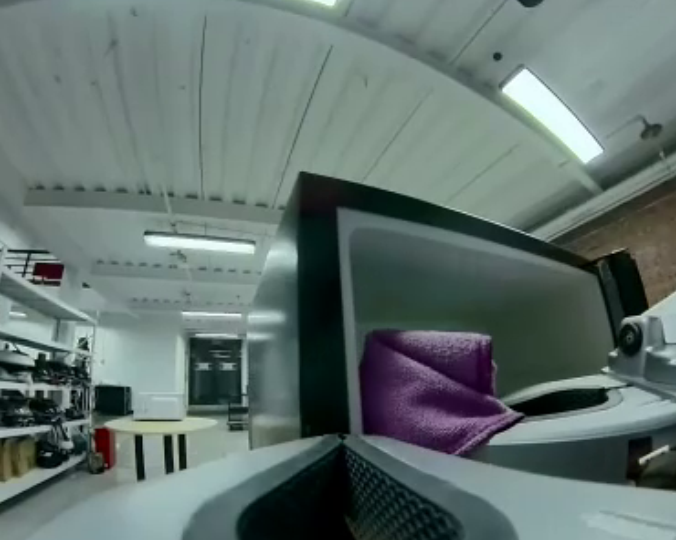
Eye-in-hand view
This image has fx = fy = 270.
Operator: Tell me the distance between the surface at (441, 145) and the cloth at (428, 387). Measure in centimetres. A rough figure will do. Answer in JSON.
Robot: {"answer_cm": 245}
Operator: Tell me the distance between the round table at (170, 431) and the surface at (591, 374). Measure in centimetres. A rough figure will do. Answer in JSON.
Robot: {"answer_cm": 234}
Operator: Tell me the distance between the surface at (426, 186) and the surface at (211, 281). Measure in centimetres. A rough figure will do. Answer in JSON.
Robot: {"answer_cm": 320}
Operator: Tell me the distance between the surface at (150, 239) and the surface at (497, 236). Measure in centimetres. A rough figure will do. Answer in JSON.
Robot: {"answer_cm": 295}
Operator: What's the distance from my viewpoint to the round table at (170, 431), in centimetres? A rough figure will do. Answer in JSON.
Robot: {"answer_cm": 164}
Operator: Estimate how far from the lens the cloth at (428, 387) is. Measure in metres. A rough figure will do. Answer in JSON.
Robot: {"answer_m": 0.11}
